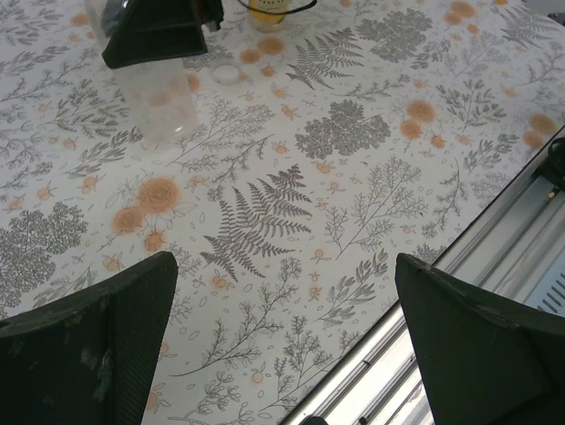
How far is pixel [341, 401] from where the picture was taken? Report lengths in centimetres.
About 31 cm.
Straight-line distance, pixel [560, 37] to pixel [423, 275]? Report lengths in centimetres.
About 73 cm.
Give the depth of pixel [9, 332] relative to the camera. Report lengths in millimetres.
About 65 mm.
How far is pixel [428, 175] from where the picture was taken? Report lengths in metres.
About 0.44 m.
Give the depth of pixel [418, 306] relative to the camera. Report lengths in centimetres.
About 12 cm.
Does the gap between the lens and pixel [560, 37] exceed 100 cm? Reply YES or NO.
NO.
